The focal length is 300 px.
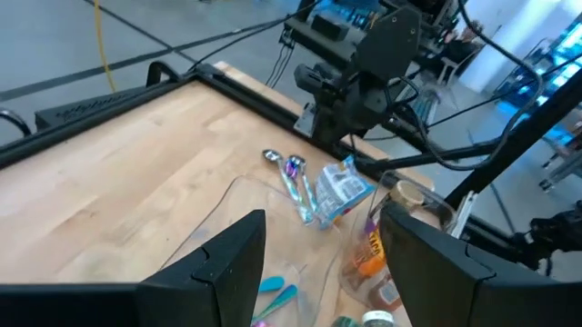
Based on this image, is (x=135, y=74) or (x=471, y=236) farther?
(x=135, y=74)

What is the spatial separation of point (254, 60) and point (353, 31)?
211.7cm

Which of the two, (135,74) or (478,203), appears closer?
(135,74)

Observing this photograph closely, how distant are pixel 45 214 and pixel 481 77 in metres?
6.12

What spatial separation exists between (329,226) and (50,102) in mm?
1817

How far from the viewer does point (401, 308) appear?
47.8 cm

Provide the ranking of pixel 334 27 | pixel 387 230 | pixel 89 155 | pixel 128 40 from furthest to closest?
pixel 128 40
pixel 334 27
pixel 89 155
pixel 387 230

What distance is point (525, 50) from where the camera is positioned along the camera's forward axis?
4.65m

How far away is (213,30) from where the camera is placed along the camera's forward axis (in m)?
3.32

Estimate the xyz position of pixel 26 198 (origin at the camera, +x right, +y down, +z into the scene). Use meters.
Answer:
(-0.334, 0.040, 0.366)

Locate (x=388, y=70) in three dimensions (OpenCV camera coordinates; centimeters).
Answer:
(11.5, -11.6, 35.3)

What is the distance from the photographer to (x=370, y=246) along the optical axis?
440 millimetres

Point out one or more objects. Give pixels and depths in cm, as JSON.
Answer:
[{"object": "packet", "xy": [343, 190], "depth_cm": 54.7}]

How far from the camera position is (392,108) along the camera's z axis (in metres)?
0.39

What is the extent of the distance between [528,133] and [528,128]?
11 millimetres

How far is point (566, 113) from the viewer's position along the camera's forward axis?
0.55m

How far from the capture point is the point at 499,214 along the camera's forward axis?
2.93 metres

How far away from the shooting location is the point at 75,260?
0.34 m
